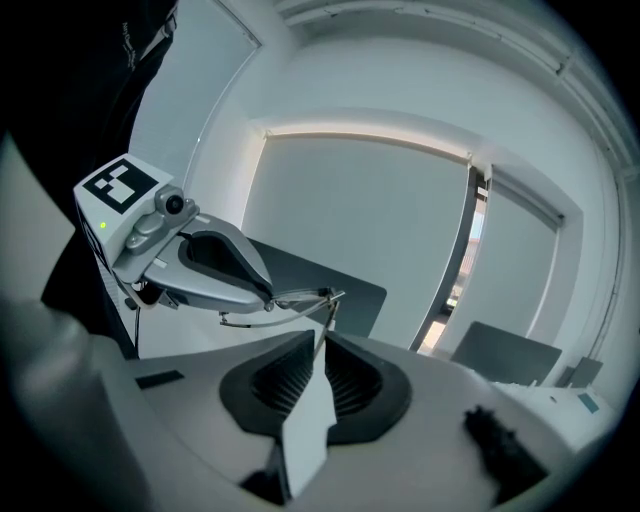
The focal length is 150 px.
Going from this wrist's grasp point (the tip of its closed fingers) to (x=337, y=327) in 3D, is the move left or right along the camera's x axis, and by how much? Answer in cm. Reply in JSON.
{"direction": "right", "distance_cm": 6.8}

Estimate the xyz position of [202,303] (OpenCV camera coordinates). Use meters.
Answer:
(-0.092, 0.037, 0.095)

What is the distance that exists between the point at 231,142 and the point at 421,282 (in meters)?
1.244

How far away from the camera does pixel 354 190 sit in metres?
0.692

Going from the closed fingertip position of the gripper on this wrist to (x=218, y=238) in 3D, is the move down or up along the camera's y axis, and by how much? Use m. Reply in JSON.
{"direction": "up", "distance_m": 0.069}

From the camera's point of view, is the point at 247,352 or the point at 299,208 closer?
the point at 247,352

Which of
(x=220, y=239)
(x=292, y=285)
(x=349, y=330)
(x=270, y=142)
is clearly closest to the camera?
(x=220, y=239)

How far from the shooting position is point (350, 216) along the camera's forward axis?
70.8 centimetres

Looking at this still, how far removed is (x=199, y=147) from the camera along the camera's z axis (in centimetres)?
52.8

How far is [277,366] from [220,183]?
0.963m

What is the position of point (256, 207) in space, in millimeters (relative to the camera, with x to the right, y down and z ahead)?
(-411, -298, 876)

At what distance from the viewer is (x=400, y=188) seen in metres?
0.627

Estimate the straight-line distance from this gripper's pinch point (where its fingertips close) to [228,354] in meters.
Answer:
0.061

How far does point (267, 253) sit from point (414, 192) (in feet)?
2.397

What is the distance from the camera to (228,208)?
2.646 feet

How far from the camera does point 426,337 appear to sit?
71.5 centimetres

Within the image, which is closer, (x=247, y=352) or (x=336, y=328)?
(x=247, y=352)

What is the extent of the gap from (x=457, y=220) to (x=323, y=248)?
670mm

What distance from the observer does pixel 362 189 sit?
68.1 cm

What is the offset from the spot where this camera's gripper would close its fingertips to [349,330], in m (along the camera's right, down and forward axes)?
(0.114, 0.245, 0.449)

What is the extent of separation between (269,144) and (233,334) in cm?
105.8

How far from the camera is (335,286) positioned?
562 mm

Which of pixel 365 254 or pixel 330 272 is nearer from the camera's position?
pixel 330 272

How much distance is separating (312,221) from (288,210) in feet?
0.524

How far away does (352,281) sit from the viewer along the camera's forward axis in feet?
1.767

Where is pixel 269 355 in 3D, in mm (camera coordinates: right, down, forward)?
(-27, 51, 67)

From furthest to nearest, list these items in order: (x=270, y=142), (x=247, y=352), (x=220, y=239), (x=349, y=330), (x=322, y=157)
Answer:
(x=270, y=142), (x=322, y=157), (x=349, y=330), (x=220, y=239), (x=247, y=352)
